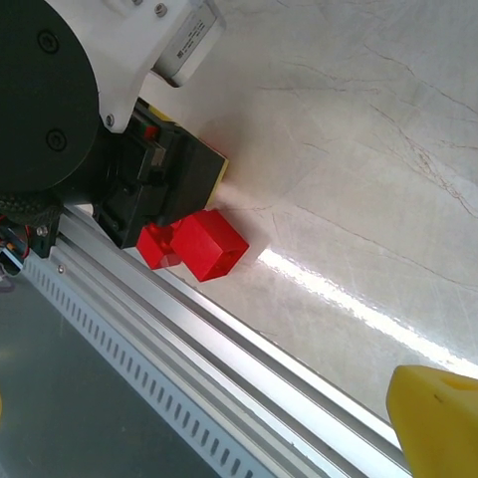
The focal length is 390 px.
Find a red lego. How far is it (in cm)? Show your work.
Position in the image: (206, 243)
Edges: (184, 263), (229, 225)
Size in pixels = √((229 - 184)² + (263 - 225)²) = 59 px
True size ≈ 4.2 cm
Depth = focal length · true size / size in pixels = 390 · 4.2 / 59 = 27.8 cm
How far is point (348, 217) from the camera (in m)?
0.232
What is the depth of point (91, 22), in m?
0.171
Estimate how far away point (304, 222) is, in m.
0.250
